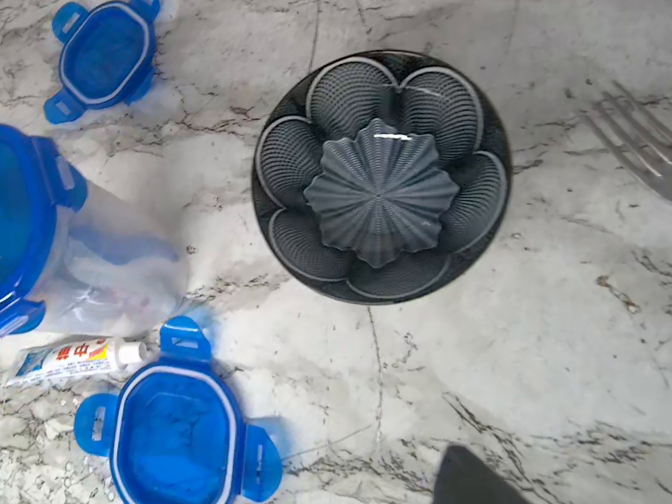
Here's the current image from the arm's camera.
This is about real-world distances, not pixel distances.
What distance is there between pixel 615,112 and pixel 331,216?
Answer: 14.6 cm
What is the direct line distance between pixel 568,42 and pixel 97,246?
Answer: 26.8 cm
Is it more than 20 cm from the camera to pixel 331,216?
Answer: yep
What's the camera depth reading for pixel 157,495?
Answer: 29.8 cm
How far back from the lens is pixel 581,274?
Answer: 28.9 cm
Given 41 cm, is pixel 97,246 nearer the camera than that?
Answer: yep
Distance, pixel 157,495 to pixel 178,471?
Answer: 1.8 cm
